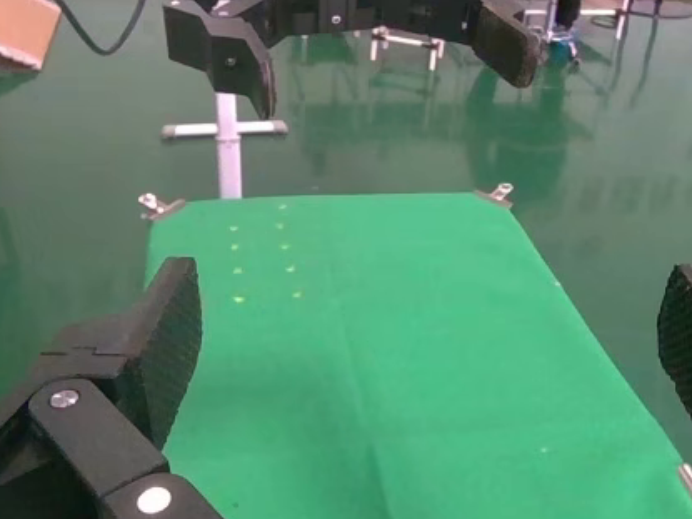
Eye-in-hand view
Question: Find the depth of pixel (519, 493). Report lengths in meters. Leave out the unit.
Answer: 0.72

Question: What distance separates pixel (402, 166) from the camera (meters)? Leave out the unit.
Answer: 2.78

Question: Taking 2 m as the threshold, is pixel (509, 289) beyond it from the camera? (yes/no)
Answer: No

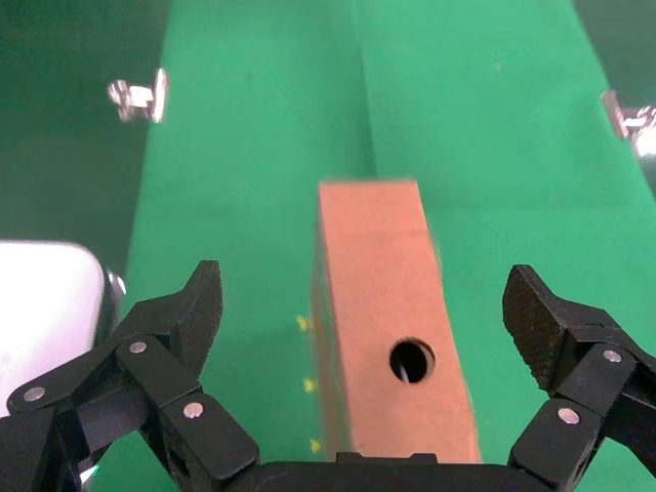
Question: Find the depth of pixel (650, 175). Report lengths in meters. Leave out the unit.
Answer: 0.52

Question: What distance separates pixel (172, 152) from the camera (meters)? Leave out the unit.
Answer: 0.52

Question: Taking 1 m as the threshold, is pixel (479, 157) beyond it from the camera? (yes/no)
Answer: No

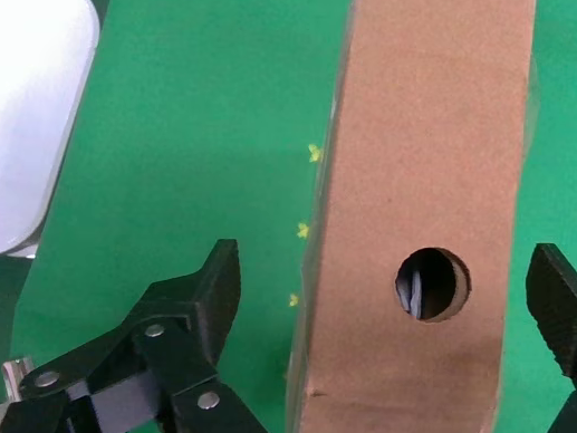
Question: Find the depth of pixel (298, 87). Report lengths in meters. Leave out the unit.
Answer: 0.38

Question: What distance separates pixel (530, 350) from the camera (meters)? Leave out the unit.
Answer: 0.34

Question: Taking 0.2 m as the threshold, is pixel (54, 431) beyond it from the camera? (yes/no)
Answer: No

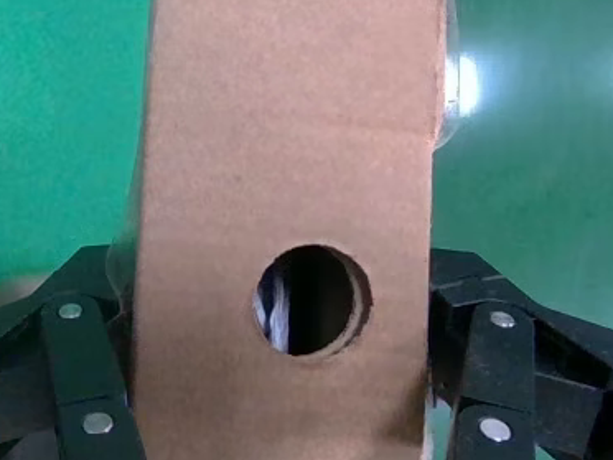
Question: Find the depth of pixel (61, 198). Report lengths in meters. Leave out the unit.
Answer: 0.54

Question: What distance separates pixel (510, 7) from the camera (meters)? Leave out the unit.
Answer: 0.72

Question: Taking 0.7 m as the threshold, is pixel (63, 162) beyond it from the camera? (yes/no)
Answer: No

